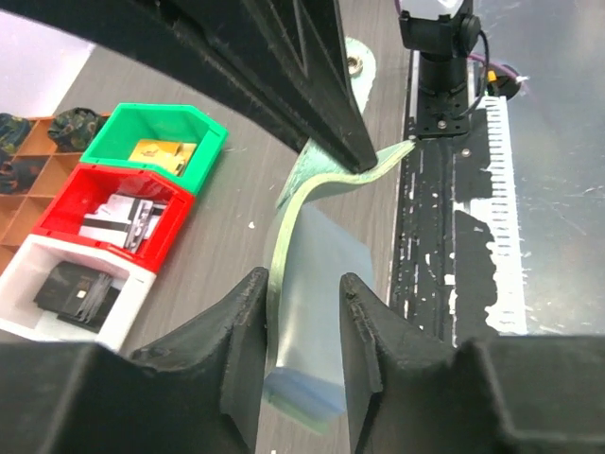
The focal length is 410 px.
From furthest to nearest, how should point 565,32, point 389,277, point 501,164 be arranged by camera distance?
point 565,32, point 501,164, point 389,277

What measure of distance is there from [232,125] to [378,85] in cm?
24.2

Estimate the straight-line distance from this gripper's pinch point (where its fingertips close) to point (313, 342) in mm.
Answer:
23

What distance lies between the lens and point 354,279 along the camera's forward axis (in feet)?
0.43

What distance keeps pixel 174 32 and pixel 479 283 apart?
16.15 inches

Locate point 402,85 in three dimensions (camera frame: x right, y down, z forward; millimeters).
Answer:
(151, -214, 615)

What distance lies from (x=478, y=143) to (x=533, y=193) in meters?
0.10

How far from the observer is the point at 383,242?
49.0 centimetres

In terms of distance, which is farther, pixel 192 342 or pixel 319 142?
pixel 319 142

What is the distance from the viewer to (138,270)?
509 millimetres

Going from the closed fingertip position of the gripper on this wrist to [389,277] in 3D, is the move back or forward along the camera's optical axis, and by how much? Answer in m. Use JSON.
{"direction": "forward", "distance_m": 0.316}

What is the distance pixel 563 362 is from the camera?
0.03m

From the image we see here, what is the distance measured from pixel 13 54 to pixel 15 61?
0.01 m

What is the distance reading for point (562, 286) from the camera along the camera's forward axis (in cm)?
40.9

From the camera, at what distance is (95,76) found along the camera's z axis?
866 mm

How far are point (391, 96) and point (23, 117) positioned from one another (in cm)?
70.7

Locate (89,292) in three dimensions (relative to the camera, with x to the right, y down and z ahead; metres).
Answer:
(-0.277, 0.085, 0.532)

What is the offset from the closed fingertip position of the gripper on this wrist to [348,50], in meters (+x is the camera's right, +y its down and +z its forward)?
(0.017, -0.087, 0.008)

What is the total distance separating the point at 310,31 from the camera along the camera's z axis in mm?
133

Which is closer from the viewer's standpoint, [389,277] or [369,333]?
[369,333]

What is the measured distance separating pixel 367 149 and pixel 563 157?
457 mm

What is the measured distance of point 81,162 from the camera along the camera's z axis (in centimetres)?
59.5

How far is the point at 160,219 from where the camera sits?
0.54 m

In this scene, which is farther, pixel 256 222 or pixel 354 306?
pixel 256 222

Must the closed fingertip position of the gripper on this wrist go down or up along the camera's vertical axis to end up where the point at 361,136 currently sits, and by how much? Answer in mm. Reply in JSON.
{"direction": "up", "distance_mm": 49}

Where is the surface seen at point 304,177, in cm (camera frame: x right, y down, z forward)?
(0.1, -1.6, 13.3)

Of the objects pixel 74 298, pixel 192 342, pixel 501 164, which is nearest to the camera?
pixel 192 342
